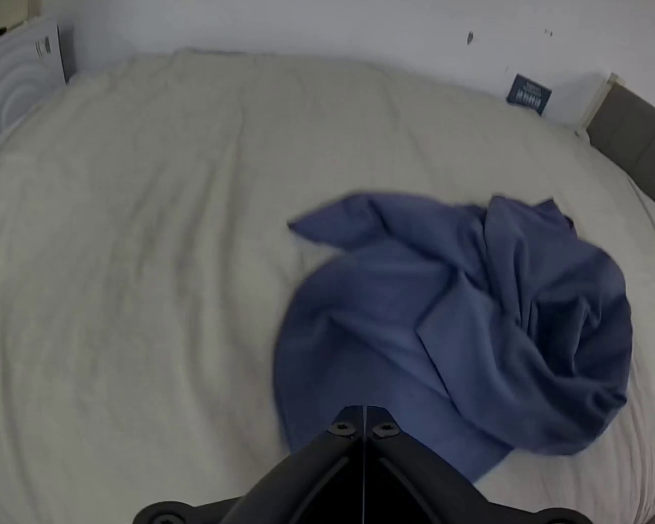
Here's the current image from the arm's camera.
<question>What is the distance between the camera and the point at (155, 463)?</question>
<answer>5 inches</answer>
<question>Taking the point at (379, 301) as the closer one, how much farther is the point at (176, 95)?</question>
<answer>10 inches</answer>
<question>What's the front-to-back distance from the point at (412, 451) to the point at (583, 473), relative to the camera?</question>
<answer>2 inches</answer>
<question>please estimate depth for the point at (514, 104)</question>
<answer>33 inches</answer>
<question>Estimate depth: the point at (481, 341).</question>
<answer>7 inches</answer>
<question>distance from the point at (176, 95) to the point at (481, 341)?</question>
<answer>24 inches</answer>
